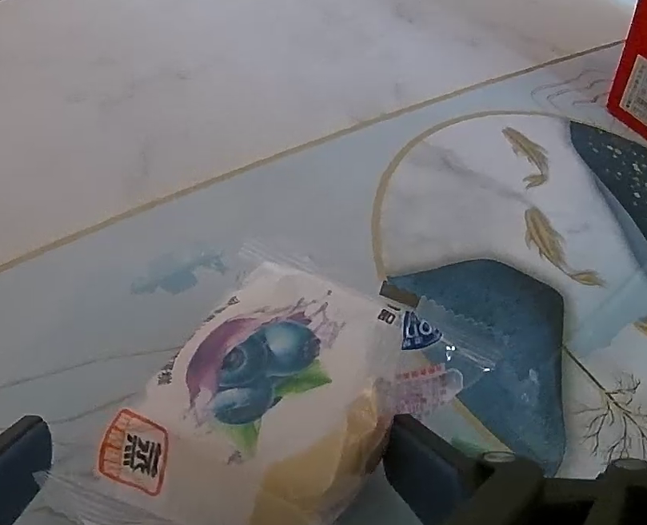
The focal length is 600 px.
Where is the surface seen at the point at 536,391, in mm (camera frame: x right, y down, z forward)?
(75, 43, 196)

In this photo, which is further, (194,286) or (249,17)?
(249,17)

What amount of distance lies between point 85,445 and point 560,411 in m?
0.155

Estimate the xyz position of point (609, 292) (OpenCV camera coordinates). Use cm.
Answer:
(12.4, 1.2, 23.7)

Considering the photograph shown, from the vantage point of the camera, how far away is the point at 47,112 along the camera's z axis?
0.286 m

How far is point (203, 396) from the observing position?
0.130 metres

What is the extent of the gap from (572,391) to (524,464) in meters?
0.115

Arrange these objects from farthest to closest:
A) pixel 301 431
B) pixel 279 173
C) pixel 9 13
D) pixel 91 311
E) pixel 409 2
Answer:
pixel 409 2 → pixel 9 13 → pixel 279 173 → pixel 91 311 → pixel 301 431

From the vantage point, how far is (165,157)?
0.870 feet

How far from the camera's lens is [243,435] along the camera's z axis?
4.85 inches

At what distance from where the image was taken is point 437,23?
1.386 ft

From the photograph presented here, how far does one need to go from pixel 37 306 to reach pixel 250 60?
210 mm

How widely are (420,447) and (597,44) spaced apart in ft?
1.503

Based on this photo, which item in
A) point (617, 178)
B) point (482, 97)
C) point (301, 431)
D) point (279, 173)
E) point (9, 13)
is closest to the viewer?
point (301, 431)

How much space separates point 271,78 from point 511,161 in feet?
0.456

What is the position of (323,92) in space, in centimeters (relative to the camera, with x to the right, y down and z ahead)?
(0.2, -9.3, 32.2)

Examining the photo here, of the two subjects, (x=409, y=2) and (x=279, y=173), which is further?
(x=409, y=2)

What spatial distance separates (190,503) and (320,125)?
216 mm

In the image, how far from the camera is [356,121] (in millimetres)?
304

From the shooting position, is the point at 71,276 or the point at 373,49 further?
the point at 373,49

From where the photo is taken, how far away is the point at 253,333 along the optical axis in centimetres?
14.3

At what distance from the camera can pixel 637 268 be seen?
0.251 metres

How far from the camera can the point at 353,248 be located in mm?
236
